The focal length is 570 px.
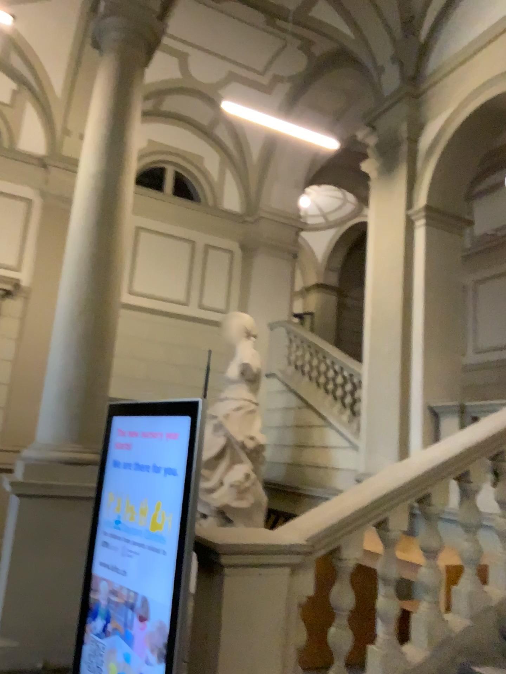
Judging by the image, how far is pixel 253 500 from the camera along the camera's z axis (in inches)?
105

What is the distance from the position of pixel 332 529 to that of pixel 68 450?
104 inches

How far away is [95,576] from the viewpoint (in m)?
2.50

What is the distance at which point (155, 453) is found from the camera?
7.61 feet

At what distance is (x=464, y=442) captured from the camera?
302 cm

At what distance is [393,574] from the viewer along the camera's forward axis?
9.03 ft

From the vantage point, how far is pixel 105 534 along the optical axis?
251 cm

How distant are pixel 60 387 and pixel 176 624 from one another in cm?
292

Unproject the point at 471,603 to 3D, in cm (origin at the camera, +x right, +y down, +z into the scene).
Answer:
(116, 142, 302)

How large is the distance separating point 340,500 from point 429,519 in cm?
59

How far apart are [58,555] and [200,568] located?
2428 mm

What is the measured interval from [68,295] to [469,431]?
10.8 feet

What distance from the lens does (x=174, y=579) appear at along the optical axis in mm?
2061

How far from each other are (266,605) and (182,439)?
787mm

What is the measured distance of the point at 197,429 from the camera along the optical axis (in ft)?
7.09

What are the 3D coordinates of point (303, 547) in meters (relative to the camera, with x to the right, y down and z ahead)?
(0.21, 0.91, 2.44)

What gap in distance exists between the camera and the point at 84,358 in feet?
15.7

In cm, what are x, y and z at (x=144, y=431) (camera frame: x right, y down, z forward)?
(-46, 41, 240)
